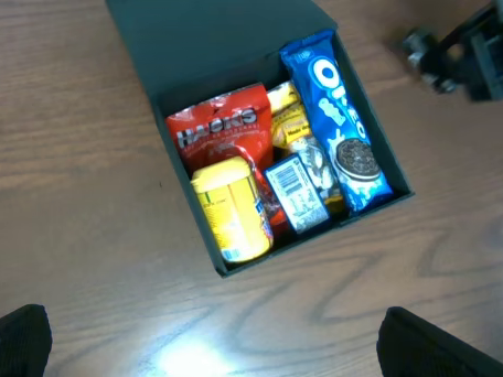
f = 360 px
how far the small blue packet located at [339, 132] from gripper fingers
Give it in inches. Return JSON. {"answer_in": 11.3}
